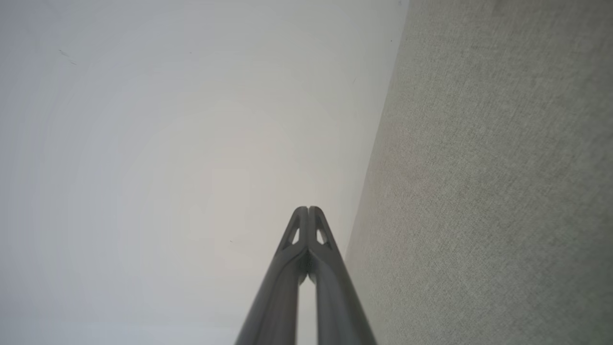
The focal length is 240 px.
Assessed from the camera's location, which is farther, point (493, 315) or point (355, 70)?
point (355, 70)

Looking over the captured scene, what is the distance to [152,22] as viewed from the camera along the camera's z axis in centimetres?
42.7

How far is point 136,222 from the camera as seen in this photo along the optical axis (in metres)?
0.63

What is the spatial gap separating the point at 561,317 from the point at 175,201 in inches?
26.76

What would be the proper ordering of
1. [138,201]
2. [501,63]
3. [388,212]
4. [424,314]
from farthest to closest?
[138,201] → [388,212] → [424,314] → [501,63]

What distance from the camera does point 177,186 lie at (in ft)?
1.93

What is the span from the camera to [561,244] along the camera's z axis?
10.8 cm

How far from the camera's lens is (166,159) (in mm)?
559

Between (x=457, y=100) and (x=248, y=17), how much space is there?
43.0 cm

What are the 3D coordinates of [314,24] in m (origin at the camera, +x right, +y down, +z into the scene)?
(0.018, -0.300, 0.474)

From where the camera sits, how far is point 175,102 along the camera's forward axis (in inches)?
19.79

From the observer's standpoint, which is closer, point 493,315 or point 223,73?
point 493,315

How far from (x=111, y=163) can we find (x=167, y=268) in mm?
355

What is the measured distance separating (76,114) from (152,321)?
0.73 meters

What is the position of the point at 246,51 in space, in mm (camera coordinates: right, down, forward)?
(-119, -245, 476)

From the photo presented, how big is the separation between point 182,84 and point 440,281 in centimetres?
54.5

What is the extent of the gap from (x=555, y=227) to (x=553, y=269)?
0.82 inches

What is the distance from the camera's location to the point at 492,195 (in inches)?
5.78

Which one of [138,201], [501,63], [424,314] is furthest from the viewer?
[138,201]

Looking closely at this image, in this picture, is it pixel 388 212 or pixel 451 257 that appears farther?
pixel 388 212

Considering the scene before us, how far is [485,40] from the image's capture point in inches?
6.18

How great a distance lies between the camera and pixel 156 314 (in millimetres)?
802

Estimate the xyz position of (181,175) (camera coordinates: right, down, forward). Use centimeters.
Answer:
(-30.5, 0.9, 57.7)
